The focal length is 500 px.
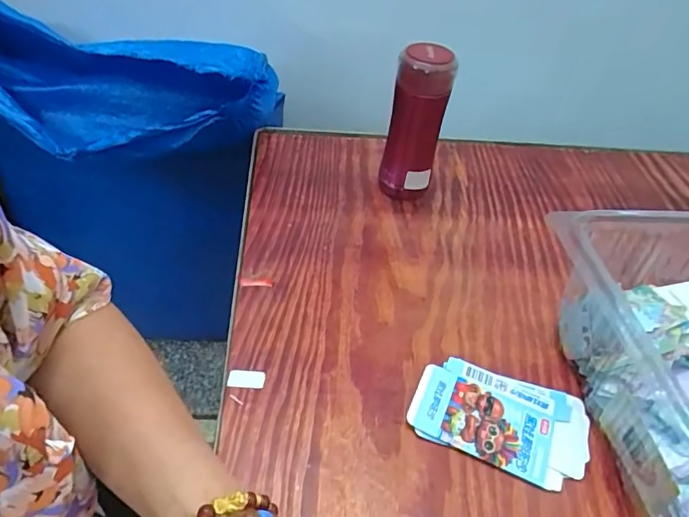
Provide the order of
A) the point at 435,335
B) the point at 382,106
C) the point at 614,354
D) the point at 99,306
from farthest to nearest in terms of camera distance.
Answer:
the point at 382,106
the point at 435,335
the point at 614,354
the point at 99,306

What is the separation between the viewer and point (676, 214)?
1.536ft

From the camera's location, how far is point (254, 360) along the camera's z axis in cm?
47.1

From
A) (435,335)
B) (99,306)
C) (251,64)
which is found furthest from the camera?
(251,64)

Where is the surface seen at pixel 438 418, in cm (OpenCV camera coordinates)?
(8.1, 13.9, 43.2)

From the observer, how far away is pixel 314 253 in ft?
1.92

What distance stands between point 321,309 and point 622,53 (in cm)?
57.7

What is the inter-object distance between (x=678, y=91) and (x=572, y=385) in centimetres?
58.4

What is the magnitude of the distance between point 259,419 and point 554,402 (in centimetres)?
26.7

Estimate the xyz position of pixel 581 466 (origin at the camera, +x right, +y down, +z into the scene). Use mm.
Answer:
(199, 174, 418)

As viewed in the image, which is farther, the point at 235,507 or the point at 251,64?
the point at 251,64

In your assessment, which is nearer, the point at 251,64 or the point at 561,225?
the point at 561,225

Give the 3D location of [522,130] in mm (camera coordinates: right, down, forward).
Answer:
(368, -263, 1027)

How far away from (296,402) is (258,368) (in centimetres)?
4.9

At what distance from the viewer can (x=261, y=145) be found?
761 millimetres

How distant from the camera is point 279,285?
0.55 m

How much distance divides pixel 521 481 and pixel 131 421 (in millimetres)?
306

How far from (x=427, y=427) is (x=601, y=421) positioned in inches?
6.26

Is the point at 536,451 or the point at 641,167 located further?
the point at 641,167

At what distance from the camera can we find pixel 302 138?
768mm

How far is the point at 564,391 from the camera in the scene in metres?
0.47

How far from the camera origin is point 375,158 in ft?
2.50

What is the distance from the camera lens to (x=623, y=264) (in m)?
0.49
